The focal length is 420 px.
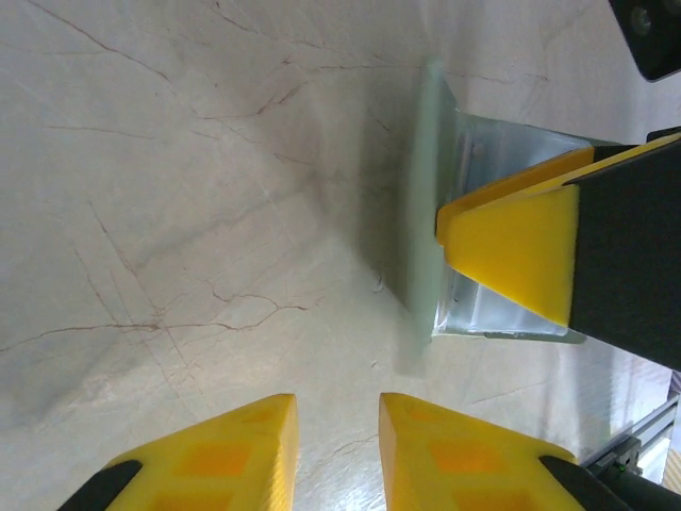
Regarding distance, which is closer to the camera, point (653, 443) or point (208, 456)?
point (208, 456)

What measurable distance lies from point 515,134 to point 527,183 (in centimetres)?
6.6

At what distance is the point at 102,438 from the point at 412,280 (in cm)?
12.8

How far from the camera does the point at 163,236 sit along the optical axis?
11.5 cm

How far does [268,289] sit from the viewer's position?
13.9 centimetres

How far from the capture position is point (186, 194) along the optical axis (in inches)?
4.61

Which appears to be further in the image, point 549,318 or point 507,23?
point 507,23

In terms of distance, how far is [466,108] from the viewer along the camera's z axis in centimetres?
19.1

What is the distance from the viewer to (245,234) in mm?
131

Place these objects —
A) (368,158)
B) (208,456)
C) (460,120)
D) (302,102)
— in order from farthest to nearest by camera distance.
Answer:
(460,120), (368,158), (302,102), (208,456)

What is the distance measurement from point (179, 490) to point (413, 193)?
0.14 meters

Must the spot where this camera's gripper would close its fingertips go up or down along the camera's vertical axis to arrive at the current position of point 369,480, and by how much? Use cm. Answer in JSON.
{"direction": "down", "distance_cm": 6.6}

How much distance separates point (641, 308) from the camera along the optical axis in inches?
3.70

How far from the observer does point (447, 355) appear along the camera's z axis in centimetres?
21.2

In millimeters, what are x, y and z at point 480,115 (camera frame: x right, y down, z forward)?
(69, -67, 197)

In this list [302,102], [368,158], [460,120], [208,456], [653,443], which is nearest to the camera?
[208,456]

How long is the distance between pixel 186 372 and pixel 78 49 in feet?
0.29

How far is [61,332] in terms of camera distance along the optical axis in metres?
0.10

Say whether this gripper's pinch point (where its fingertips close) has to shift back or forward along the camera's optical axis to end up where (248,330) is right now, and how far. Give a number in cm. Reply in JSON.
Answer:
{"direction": "forward", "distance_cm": 4.4}

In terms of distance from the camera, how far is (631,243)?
9.3cm

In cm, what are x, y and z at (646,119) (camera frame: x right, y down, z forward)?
(26.2, -11.5, 34.7)

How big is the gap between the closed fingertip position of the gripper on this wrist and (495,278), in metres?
0.06

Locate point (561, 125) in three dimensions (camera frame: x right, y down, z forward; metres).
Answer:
(0.138, -0.080, 0.252)

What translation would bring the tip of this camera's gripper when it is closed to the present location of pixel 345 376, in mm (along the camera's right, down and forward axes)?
(4, 13, 75)

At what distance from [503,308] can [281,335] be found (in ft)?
0.42

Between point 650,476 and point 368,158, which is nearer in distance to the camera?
point 368,158

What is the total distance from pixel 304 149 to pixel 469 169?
86 mm
